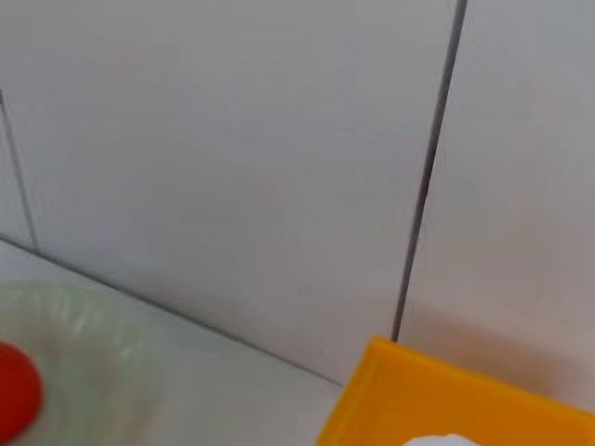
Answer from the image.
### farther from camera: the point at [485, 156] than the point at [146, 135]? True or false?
False

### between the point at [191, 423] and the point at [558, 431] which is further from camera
The point at [191, 423]

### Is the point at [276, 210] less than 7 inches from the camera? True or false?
False

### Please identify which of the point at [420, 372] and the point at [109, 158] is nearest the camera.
The point at [420, 372]

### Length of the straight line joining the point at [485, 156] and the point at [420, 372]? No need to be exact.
Roughly 6 inches

